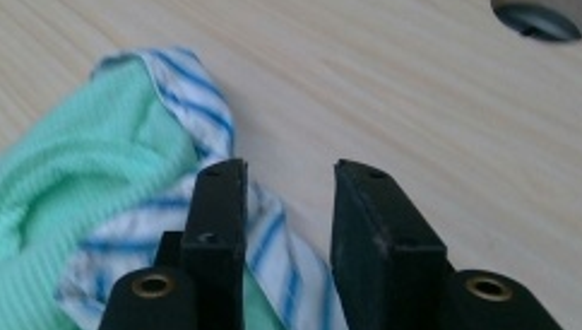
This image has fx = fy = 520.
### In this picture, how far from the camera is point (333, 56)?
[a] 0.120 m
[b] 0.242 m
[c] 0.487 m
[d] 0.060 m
[b]

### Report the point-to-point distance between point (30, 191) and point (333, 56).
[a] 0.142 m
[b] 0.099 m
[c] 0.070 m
[a]

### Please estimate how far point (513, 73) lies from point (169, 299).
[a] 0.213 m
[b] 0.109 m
[a]

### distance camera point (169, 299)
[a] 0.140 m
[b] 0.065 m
[b]

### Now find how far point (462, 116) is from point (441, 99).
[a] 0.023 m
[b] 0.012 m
[b]

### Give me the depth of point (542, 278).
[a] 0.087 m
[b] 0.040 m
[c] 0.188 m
[c]

